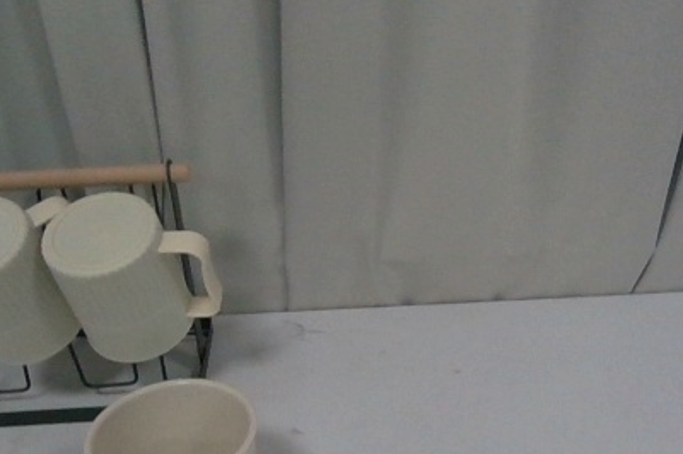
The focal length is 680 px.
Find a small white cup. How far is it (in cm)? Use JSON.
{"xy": [111, 258], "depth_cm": 42.0}
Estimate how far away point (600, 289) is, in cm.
66.0
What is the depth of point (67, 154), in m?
0.540
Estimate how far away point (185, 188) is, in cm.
56.2
